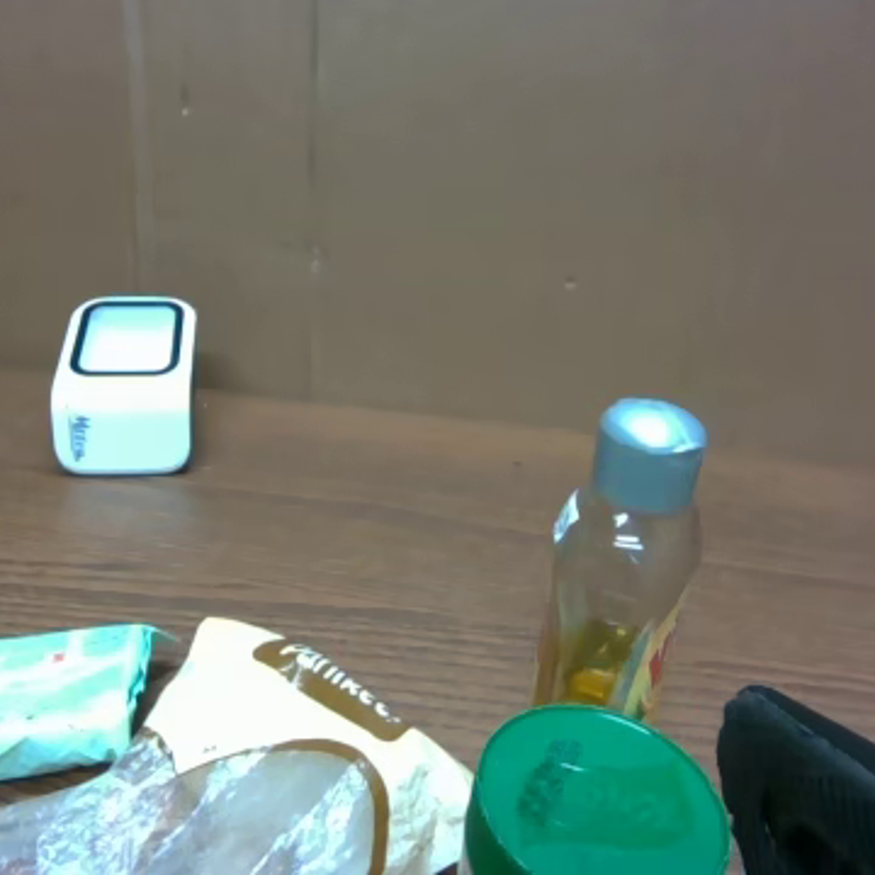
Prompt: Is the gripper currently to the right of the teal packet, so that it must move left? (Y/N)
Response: Y.

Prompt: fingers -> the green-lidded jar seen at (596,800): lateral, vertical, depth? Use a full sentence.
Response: Getting the fingertips onto the green-lidded jar seen at (596,800) requires moving 6.6 cm right, 10.2 cm down and 7.6 cm forward.

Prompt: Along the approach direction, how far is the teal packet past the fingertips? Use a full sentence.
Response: In the pointing direction, the distance still to close between the jaws and the teal packet is 16.8 cm.

